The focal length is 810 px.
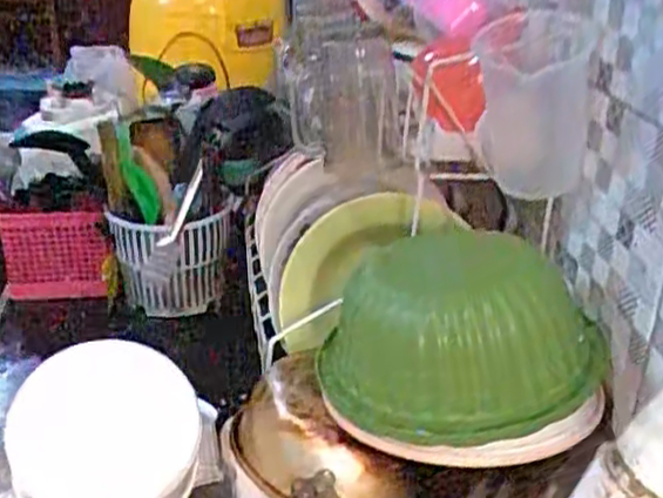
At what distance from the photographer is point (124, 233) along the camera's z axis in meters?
1.083

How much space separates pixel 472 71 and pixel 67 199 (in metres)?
0.766

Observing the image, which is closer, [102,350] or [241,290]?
[102,350]

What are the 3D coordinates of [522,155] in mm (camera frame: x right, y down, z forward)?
(174, -85, 736)

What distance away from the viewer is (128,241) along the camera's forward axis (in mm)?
1088

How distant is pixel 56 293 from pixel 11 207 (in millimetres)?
148

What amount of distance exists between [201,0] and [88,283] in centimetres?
55.3

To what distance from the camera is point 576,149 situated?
70.7 cm

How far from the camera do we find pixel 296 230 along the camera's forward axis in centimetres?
87.9

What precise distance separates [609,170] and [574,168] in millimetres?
58

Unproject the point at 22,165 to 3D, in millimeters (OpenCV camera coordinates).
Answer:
(-445, -121, 1170)

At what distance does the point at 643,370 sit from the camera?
2.024ft

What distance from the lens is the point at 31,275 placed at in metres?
1.182

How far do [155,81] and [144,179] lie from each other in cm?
16.7

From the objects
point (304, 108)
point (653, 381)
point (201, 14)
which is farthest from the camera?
point (201, 14)

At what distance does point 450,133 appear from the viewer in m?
0.733

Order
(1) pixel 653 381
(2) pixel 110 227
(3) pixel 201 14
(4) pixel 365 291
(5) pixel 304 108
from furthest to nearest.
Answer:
(3) pixel 201 14 → (2) pixel 110 227 → (5) pixel 304 108 → (4) pixel 365 291 → (1) pixel 653 381

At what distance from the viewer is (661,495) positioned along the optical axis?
5.52 inches

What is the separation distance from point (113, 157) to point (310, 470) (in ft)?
2.151

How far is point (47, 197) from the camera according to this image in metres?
1.266

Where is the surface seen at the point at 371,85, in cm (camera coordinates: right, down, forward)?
(3.6, -14.8, 73.1)

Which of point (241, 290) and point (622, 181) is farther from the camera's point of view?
point (241, 290)

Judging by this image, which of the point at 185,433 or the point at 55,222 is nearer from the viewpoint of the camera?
the point at 185,433
